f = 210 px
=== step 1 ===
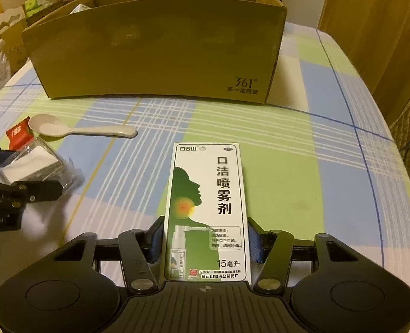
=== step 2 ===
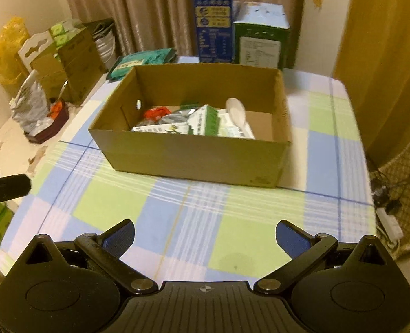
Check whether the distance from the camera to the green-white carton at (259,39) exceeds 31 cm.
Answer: Yes.
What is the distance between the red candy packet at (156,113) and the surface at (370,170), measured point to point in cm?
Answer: 95.2 cm.
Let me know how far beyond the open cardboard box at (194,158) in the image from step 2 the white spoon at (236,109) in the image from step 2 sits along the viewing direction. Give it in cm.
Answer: 6.7 cm.
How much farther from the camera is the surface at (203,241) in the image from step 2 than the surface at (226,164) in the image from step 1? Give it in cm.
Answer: 22.6 cm.
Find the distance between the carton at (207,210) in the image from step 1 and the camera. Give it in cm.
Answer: 12.5 cm.
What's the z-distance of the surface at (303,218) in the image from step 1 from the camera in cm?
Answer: 17.1 cm.
